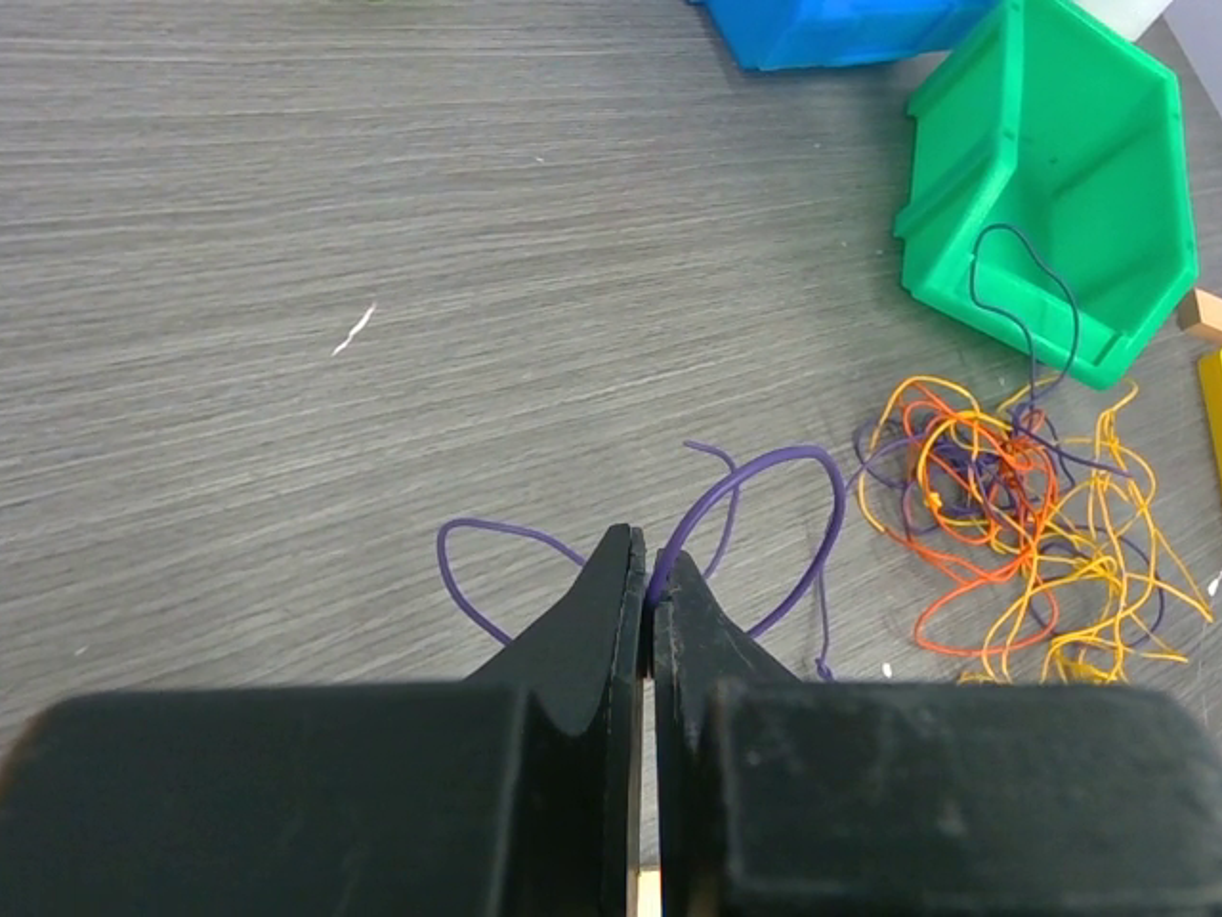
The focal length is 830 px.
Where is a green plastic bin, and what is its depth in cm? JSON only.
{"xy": [1045, 113], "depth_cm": 47.8}
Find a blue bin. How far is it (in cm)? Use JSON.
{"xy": [770, 39], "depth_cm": 38.4}
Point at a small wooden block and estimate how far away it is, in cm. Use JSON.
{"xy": [1215, 319], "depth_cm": 50.6}
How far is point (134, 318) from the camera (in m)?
0.258
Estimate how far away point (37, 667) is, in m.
0.219
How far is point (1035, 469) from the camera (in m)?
0.388
